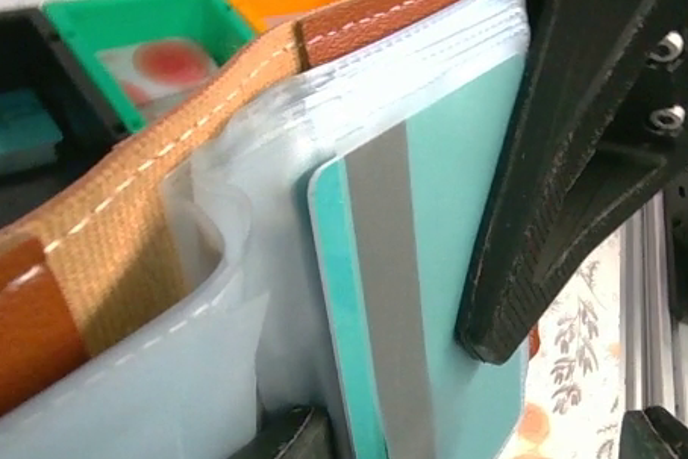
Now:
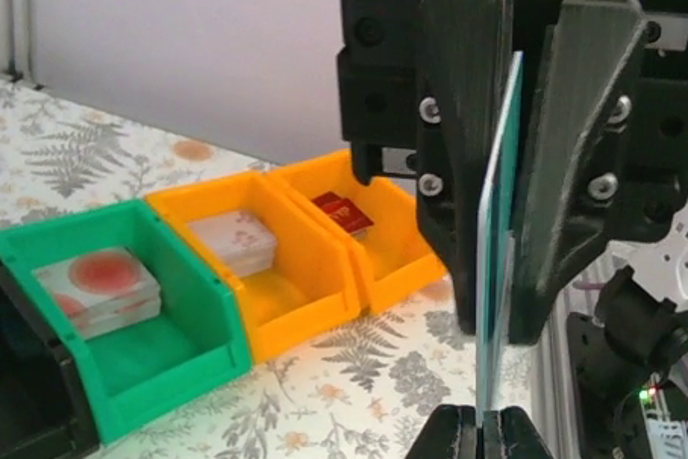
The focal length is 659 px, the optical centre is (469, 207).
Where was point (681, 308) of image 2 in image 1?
out of view
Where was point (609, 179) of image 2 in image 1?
moved
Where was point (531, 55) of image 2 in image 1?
moved
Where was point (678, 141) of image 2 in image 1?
moved
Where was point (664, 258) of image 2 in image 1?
out of view
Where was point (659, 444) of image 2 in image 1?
out of view
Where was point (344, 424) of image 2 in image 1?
hidden
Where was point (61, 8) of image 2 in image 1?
out of view
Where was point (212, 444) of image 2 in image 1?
hidden
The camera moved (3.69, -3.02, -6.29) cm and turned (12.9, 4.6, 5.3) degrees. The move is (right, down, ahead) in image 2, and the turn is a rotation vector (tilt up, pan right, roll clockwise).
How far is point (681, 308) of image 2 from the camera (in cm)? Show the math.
Match in image 1: out of view, so can't triangulate
Estimated depth ≈ 56.4 cm
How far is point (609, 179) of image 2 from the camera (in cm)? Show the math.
Match in image 1: it moved, so can't triangulate
Estimated depth ≈ 16.5 cm
